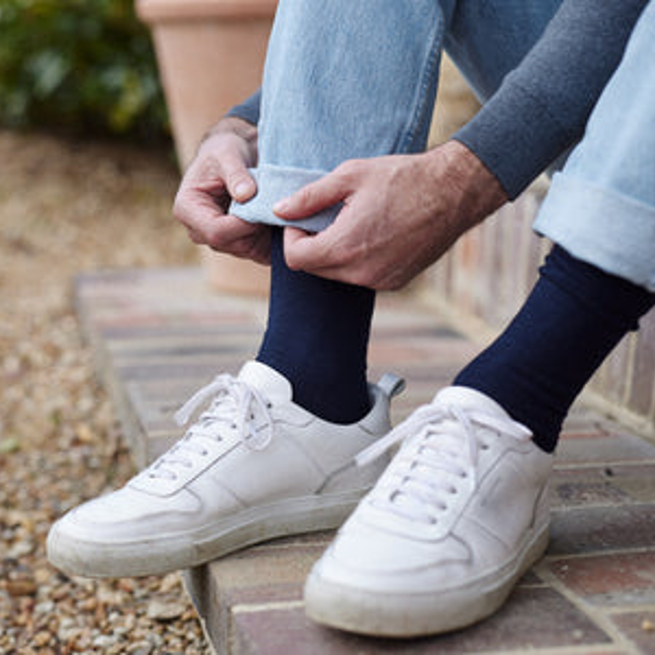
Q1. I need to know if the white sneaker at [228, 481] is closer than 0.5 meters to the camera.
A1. nope

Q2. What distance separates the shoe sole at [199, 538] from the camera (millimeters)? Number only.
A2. 1048

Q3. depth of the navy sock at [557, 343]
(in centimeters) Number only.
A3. 96

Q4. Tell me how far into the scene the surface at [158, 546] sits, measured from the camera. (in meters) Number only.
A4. 1.04

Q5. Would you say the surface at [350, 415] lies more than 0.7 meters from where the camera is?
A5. yep

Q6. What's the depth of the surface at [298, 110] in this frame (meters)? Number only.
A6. 1.07

